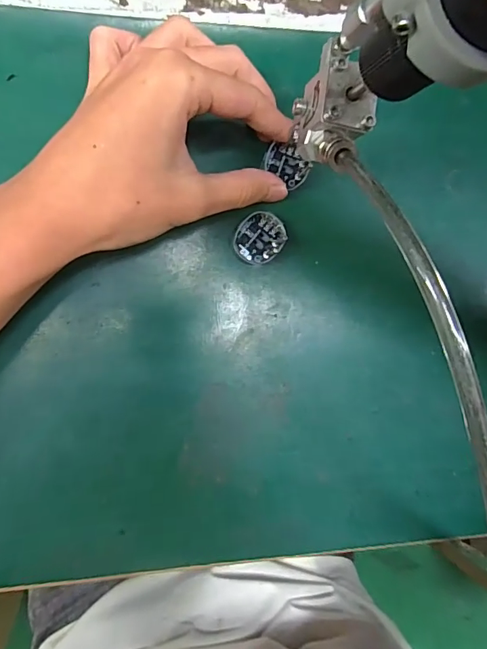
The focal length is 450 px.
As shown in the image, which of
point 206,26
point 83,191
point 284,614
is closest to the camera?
point 83,191

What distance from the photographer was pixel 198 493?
0.797 ft

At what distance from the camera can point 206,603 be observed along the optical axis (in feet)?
1.25

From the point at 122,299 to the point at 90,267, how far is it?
0.02 meters

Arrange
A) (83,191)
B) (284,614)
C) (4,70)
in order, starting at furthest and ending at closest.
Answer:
(284,614), (4,70), (83,191)

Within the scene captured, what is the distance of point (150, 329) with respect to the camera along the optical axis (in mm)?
235

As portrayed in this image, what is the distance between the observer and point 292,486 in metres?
0.25

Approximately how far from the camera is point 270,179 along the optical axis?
8.97 inches

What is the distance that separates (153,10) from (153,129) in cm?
11.1

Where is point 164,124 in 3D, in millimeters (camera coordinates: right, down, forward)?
(-33, -83, 174)

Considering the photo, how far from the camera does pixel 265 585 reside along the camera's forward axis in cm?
39.2

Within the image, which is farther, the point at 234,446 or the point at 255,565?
the point at 255,565

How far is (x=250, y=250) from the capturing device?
23.7cm

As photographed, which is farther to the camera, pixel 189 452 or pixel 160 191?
pixel 189 452

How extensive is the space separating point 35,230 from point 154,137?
0.200 ft

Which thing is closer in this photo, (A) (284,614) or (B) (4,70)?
(B) (4,70)

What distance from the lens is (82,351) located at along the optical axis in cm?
22.8

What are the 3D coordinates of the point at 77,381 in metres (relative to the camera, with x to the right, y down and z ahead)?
(-0.086, 0.028, 0.228)

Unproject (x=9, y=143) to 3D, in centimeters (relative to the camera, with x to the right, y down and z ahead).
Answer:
(-12.4, -9.6, 21.7)

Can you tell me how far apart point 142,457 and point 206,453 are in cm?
3.3

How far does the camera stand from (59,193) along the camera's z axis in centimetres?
16.9

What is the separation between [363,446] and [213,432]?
84 mm

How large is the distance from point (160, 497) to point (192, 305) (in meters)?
0.10
